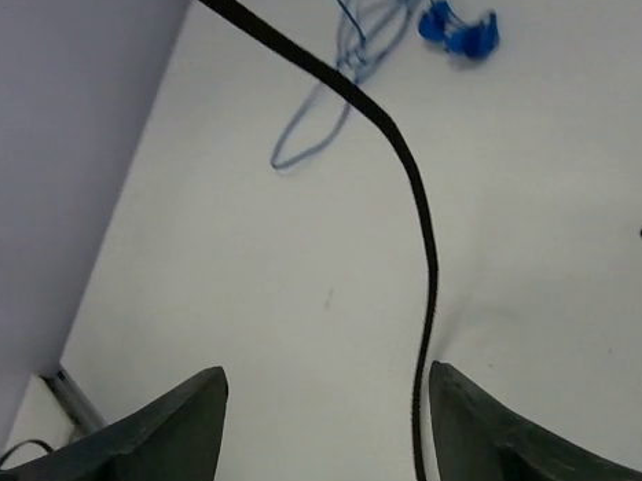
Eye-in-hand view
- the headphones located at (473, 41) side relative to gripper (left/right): right
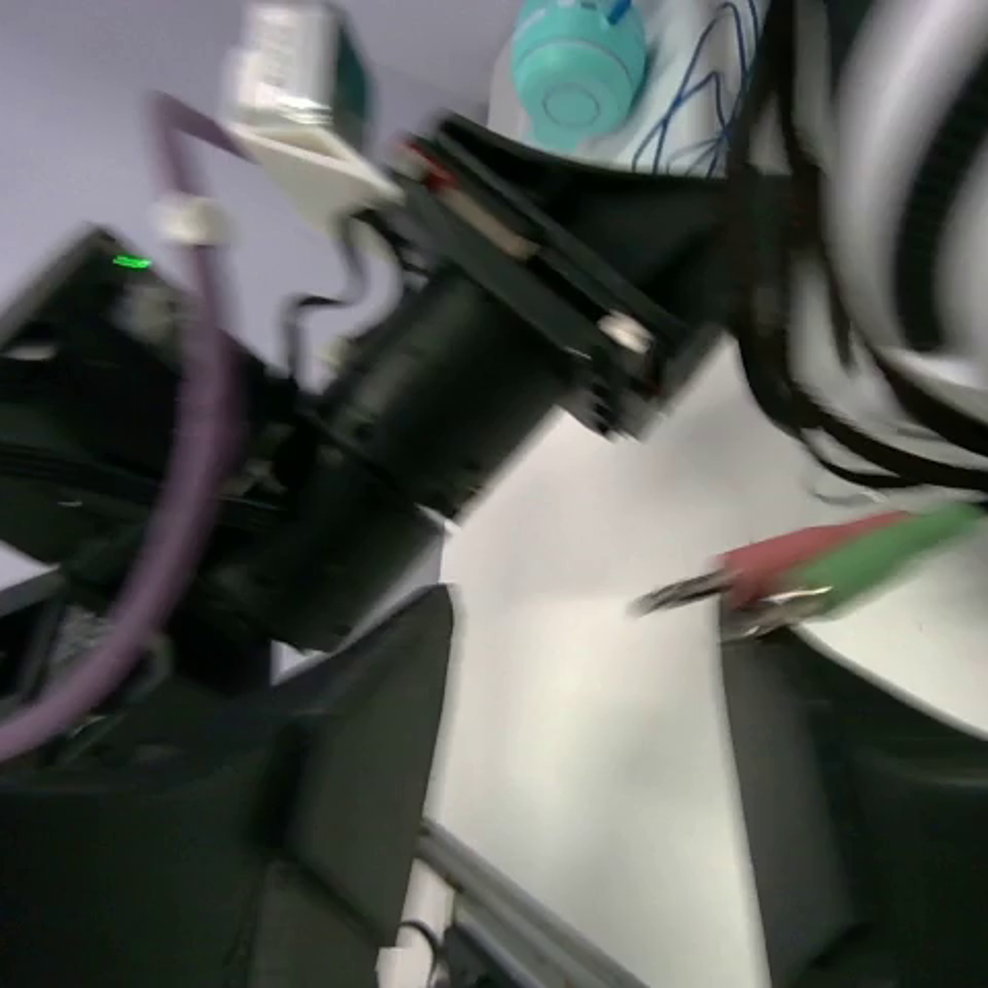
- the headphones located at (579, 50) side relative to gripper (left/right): left
